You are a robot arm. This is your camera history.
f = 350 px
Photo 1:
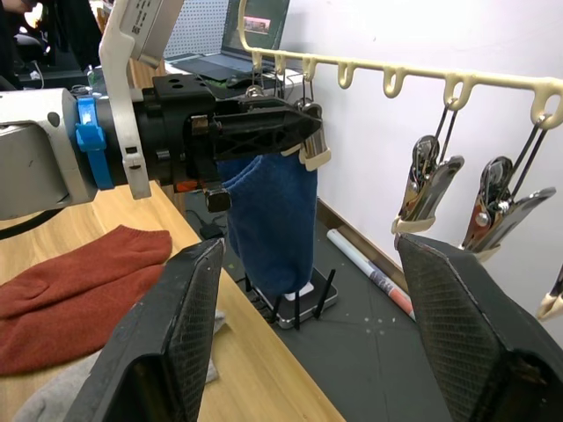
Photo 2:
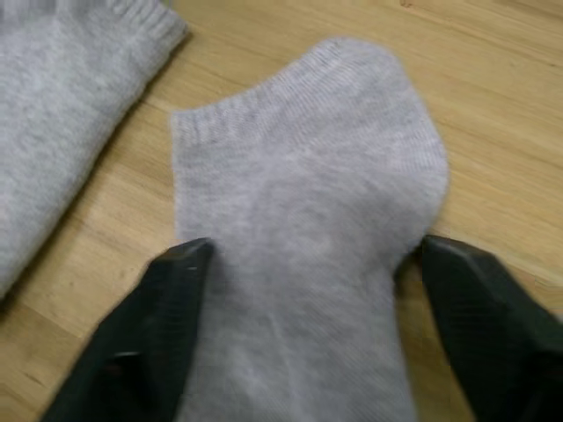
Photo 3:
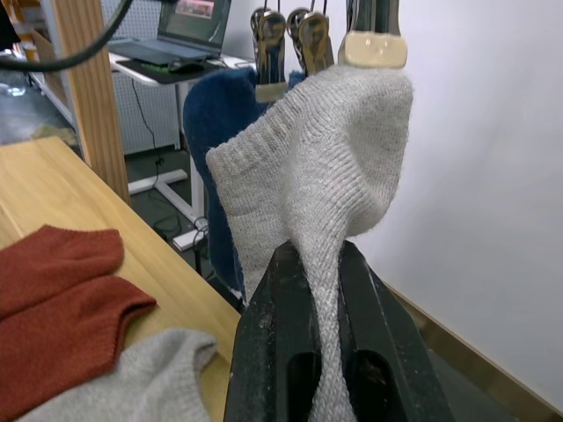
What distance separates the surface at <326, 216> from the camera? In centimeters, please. About 7.7 cm.
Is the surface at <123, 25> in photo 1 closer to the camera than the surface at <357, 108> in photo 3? No.
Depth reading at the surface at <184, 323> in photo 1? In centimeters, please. About 6.8 cm.
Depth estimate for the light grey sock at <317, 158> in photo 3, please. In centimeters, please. About 8.5 cm.
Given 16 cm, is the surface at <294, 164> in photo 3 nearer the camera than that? Yes.
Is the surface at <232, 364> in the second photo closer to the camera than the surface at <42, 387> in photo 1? Yes.
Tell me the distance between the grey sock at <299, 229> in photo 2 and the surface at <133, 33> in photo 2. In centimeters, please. About 10.1 cm.
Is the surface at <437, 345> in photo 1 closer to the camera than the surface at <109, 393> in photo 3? Yes.
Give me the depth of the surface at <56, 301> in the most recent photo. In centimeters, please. About 27.0 cm.
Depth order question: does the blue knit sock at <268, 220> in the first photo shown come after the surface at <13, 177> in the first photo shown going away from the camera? Yes.
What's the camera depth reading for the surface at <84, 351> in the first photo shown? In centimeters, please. About 32.4 cm.
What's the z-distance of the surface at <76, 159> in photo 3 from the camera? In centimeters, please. About 47.6 cm.
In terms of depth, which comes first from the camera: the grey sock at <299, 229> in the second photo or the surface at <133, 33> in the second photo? The grey sock at <299, 229> in the second photo.
